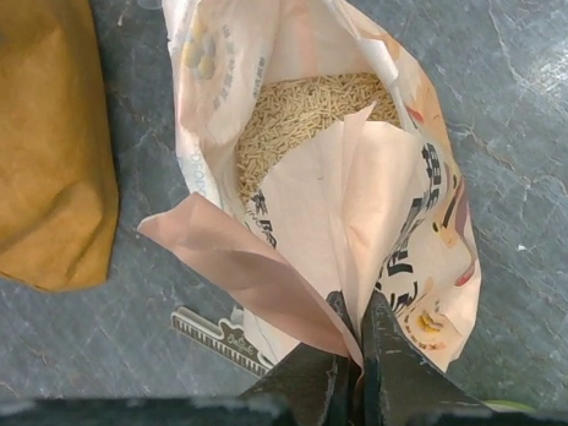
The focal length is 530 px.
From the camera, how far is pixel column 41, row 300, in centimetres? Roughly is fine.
I'd estimate 56 cm.
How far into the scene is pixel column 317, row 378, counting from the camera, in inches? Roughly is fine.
About 3 in.
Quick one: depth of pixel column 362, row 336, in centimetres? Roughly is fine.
Depth: 11 cm.
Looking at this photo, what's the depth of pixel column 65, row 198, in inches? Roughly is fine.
17 in, roughly.
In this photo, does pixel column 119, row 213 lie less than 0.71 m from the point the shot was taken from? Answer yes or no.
Yes
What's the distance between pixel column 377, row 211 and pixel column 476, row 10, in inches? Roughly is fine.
~10 in
